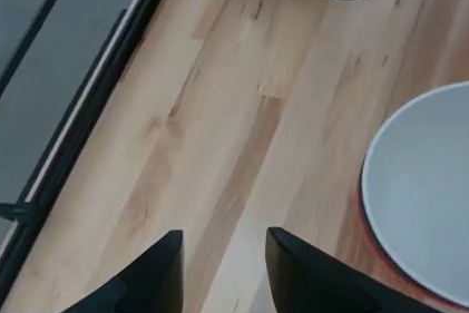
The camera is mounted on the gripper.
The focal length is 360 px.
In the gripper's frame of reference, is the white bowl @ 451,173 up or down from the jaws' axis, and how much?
37 mm down
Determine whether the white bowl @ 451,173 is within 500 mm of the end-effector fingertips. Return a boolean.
True
